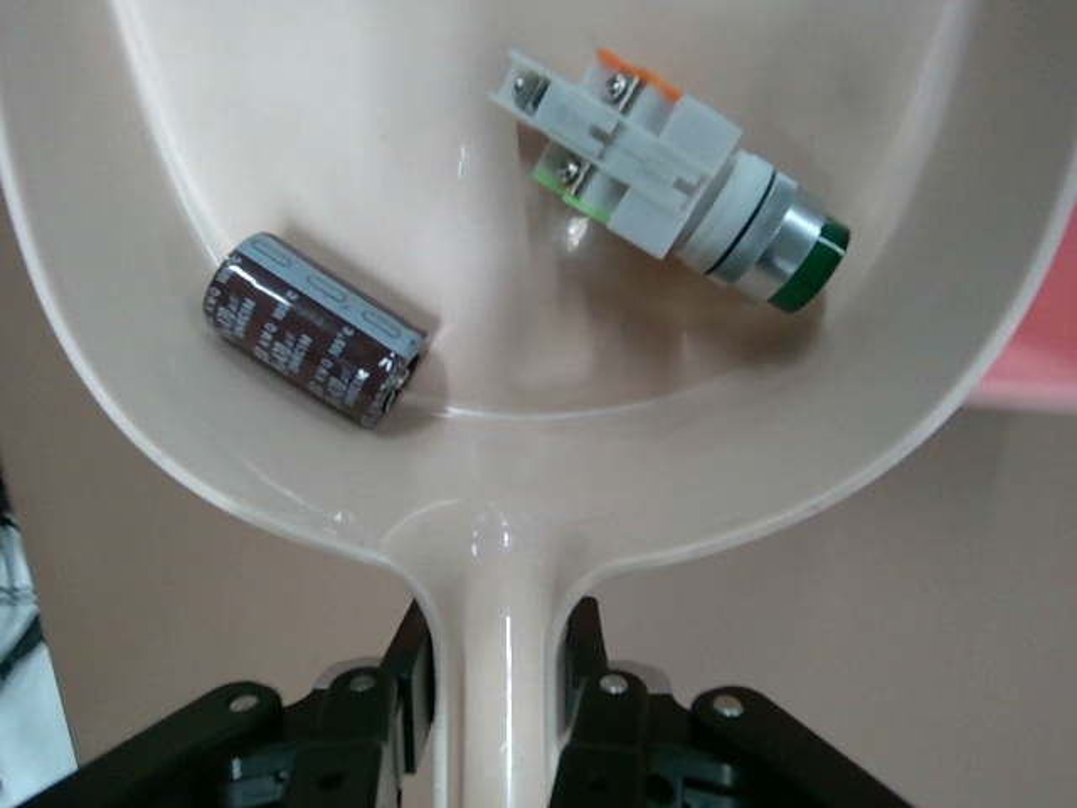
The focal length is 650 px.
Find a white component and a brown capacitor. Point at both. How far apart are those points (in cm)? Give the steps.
White component: at (672, 174), depth ≈ 17.7 cm
Brown capacitor: at (315, 329), depth ≈ 18.9 cm
Gap in the image plane ≈ 10.9 cm
Depth gap = 18.9 − 17.7 = 1.2 cm
Total distance = √(gap in the image plane² + depth gap²) = √(10.9² + 1.2²) = 11.0 cm
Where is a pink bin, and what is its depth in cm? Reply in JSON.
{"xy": [1035, 361], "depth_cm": 24.7}
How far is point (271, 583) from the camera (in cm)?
41.2
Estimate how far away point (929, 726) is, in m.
0.395
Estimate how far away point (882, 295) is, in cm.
17.8
